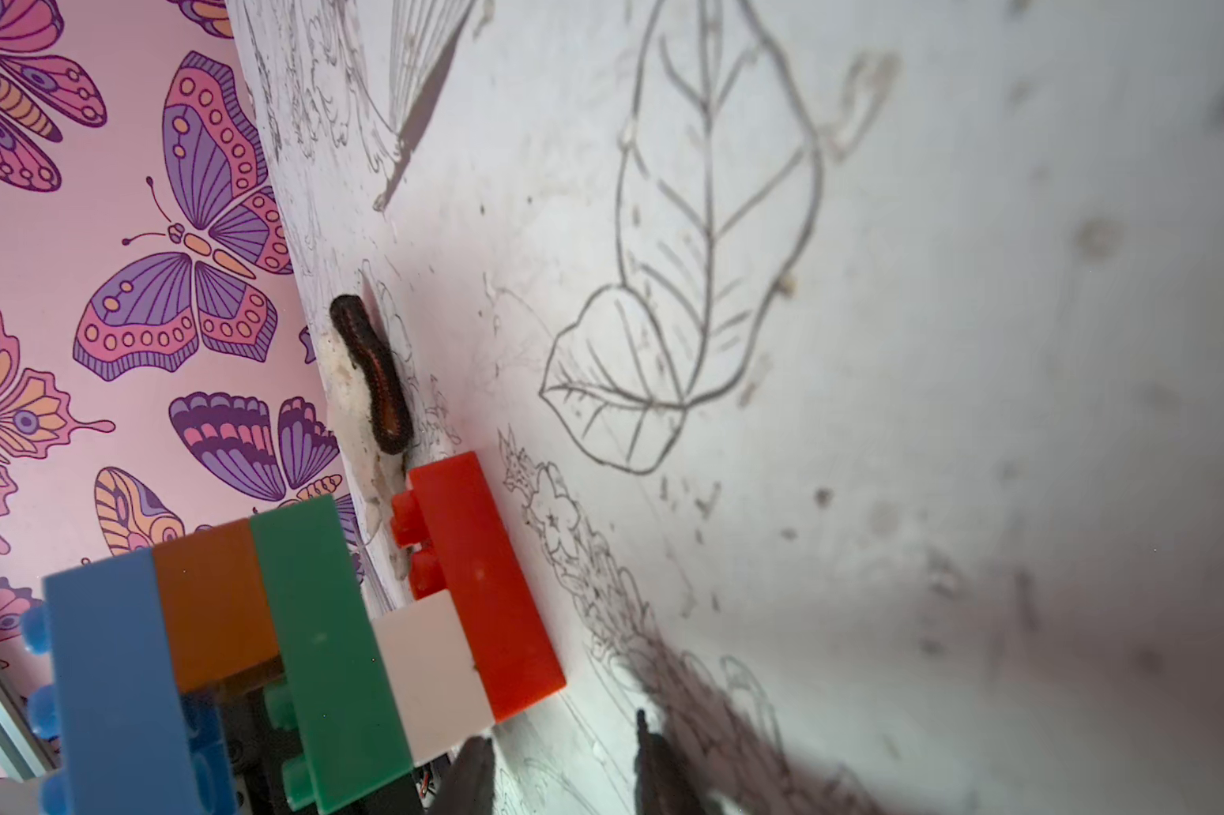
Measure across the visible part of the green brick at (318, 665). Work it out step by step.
Real size ≈ 6.1 cm
Edges: (276, 509), (355, 799)
Size in pixels = sqrt((355 - 276)^2 + (799 - 509)^2) = 301 px
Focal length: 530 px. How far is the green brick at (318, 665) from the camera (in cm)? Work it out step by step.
Depth = focal length * real size / size in pixels = 530 * 6.1 / 301 = 10.7 cm
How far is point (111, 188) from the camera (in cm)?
48.1
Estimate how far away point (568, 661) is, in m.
0.126
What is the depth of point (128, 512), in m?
0.564
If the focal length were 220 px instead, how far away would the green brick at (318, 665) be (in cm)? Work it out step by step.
Depth = focal length * real size / size in pixels = 220 * 6.1 / 301 = 4.5 cm
